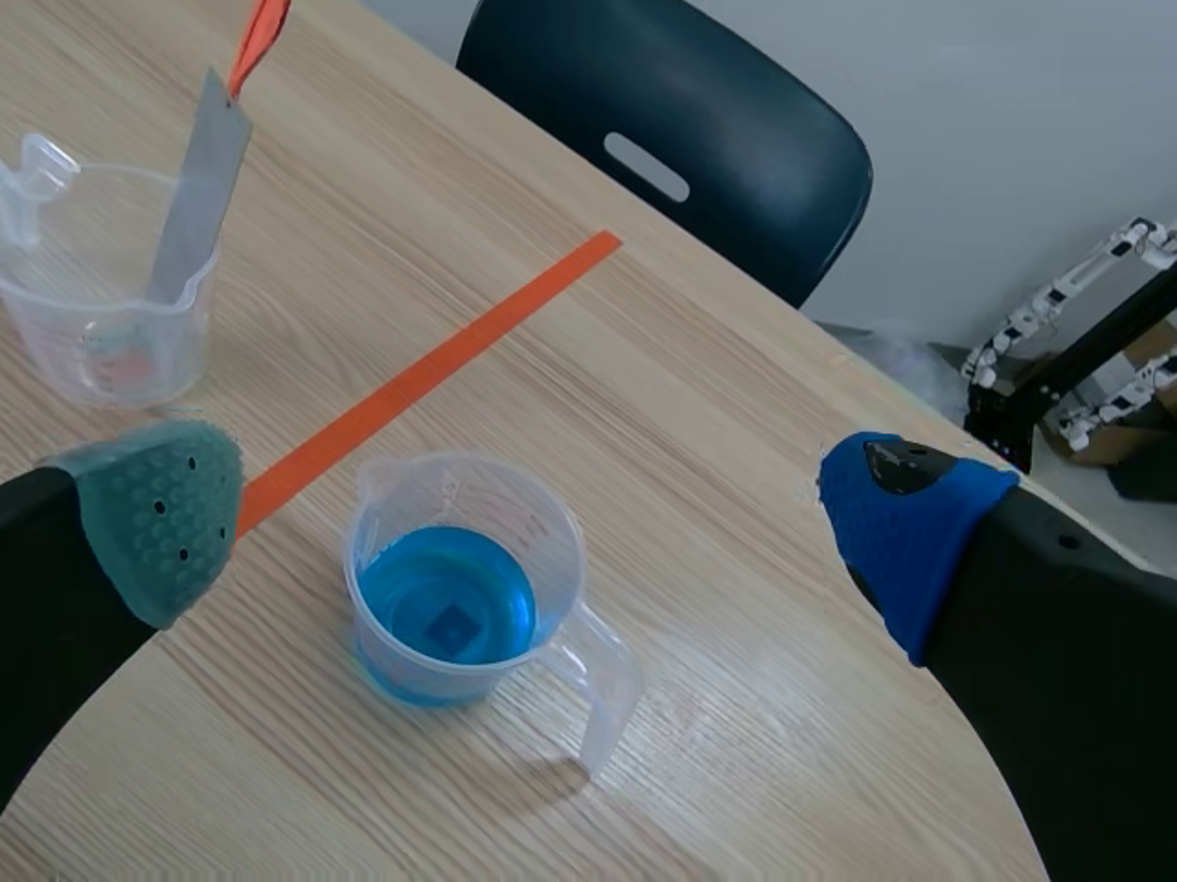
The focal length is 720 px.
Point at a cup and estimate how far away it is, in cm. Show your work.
Location: (497, 504)
Endpoints: (453, 703), (539, 482)
Apparent span = sqrt((539 - 453)^2 + (703 - 482)^2) = 237 px
True span: about 9.6 cm
Depth = focal length * true span / apparent span = 720 * 9.6 / 237 = 29.2 cm
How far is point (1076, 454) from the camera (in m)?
1.73
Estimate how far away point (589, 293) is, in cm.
51.2
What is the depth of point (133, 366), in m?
0.32
